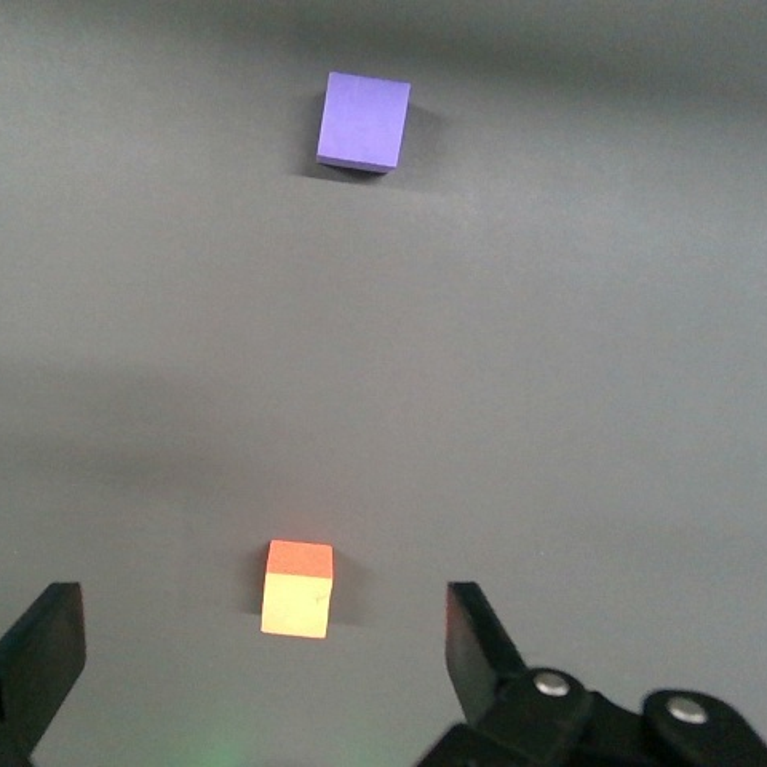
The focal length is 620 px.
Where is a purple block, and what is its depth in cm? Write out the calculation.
Position in the image: (365, 107)
Opposite edges: (356, 169), (369, 79)
Size in the image = sqrt((369 - 356)**2 + (169 - 79)**2) = 91 px
True size ~ 6.4 cm
Distance from the camera = focal length * true size / size in the image = 620 * 6.4 / 91 = 43.6 cm
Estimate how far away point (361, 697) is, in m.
0.650
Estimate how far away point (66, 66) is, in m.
0.513
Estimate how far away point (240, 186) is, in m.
0.531
